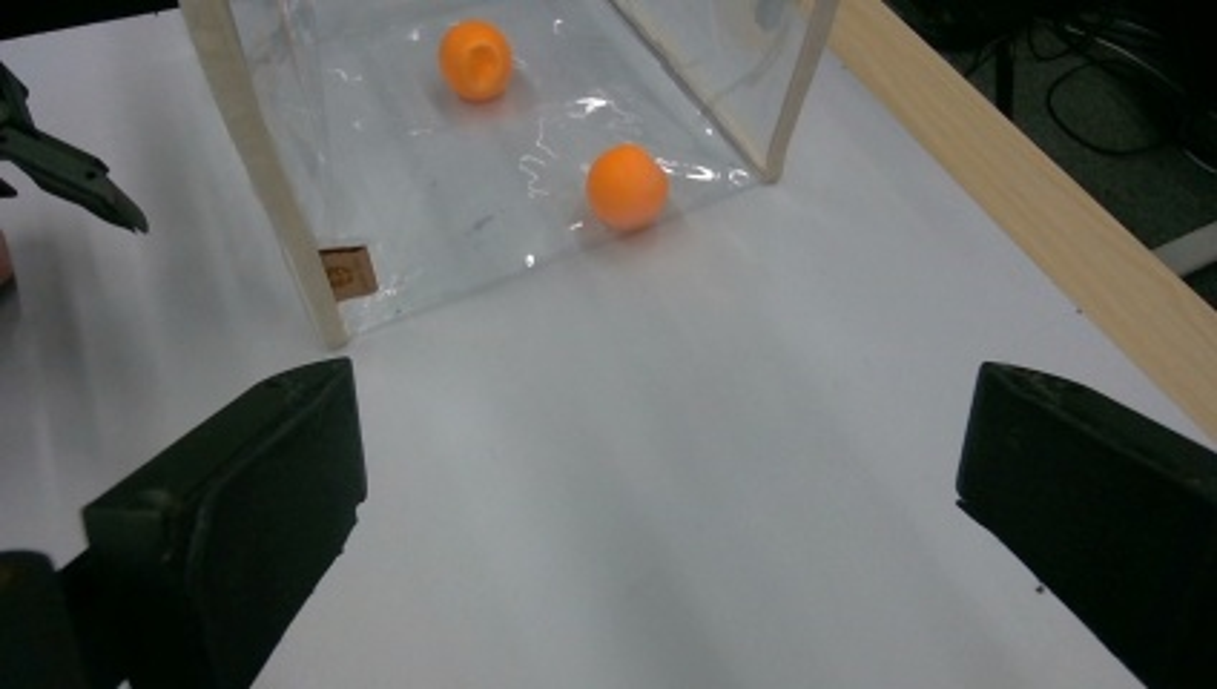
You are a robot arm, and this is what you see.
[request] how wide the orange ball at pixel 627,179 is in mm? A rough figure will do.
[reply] 40 mm
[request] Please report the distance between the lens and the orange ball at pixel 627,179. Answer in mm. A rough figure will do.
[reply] 296 mm
